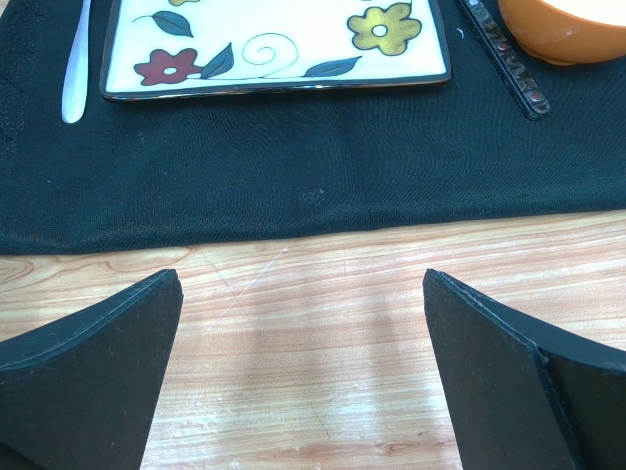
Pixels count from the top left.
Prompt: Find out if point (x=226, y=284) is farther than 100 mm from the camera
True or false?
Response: true

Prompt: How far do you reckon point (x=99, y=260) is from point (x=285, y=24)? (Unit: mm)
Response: 193

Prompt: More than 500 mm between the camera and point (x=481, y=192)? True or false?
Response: false

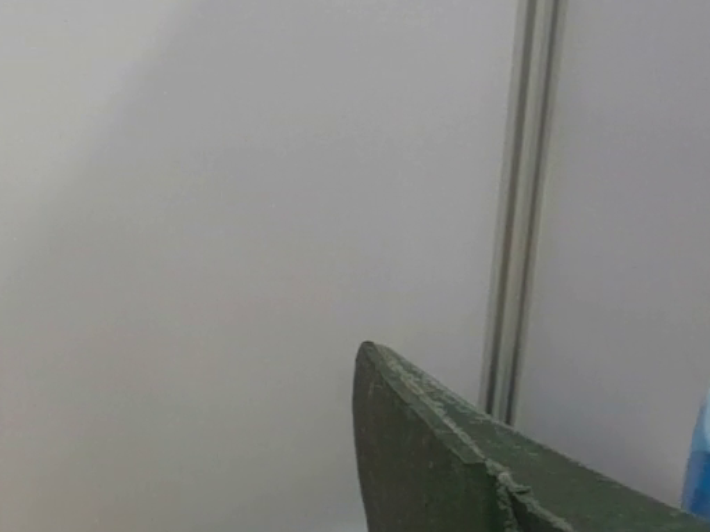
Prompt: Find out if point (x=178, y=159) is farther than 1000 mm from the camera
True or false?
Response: false

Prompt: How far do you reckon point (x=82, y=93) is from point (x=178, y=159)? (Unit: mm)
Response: 95

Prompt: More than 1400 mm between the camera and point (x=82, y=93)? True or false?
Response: false

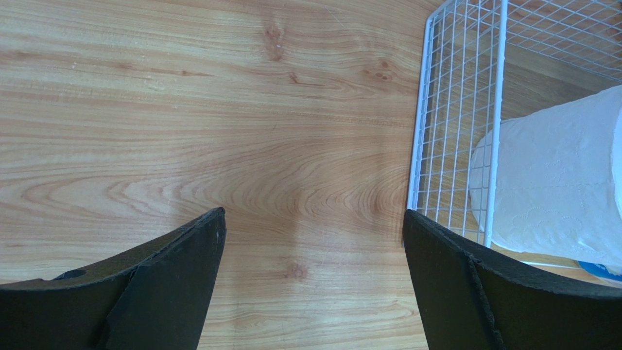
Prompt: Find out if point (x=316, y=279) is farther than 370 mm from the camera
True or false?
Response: false

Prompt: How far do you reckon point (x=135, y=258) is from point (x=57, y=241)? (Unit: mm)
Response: 148

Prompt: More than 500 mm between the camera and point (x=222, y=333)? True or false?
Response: false

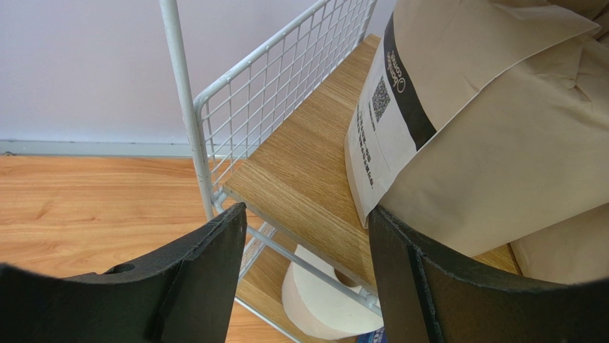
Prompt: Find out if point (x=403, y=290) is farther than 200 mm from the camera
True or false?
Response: false

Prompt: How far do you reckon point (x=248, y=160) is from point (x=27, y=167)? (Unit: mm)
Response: 410

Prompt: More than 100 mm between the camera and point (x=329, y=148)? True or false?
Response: true

